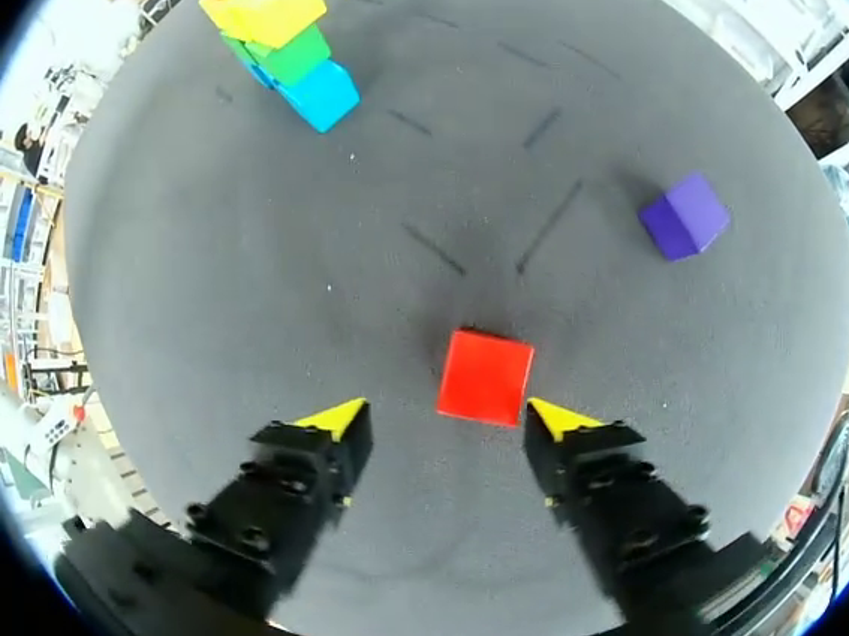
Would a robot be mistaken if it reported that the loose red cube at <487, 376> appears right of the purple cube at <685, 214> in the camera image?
yes
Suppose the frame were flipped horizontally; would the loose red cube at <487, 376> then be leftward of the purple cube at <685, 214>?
no
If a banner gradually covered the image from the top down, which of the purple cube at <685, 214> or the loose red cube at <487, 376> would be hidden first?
the purple cube
